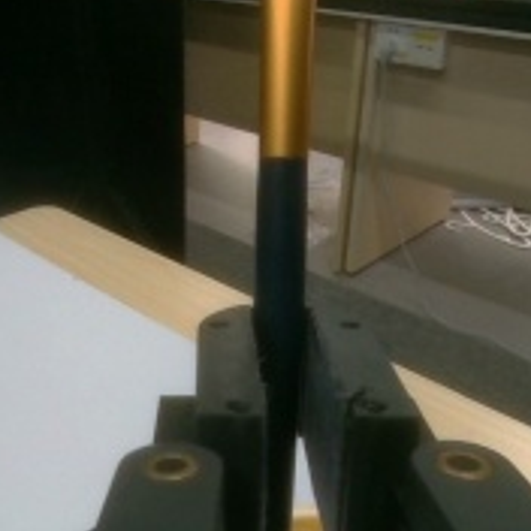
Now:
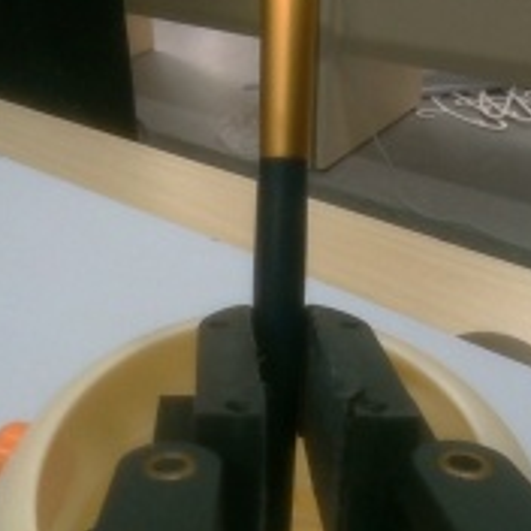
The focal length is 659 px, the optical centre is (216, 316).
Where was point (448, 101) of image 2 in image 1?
[476, 215]
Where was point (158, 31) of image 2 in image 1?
[203, 127]
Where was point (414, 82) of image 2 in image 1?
[444, 199]
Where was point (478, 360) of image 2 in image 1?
hidden
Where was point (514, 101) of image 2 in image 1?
out of view
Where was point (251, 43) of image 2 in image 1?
hidden
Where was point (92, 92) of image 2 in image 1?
[141, 188]
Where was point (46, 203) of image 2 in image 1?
[117, 330]
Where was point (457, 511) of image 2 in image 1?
on the gripper
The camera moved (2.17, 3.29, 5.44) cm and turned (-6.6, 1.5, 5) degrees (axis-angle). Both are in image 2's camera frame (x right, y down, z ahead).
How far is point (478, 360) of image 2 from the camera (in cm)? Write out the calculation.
Same point in image 1: hidden, so can't triangulate
Depth by eye ~ 27.8 cm
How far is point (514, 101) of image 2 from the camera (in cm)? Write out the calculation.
Same point in image 1: out of view, so can't triangulate
Depth by eye ~ 211.5 cm
